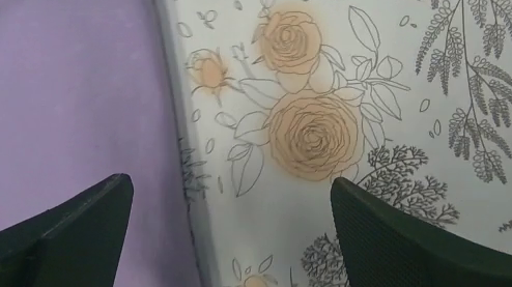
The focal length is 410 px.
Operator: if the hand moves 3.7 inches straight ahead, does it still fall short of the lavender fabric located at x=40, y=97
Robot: no
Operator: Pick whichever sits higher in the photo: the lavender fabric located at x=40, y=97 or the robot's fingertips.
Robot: the lavender fabric located at x=40, y=97
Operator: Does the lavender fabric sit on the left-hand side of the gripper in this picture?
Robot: yes
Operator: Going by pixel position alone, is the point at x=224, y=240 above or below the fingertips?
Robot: below
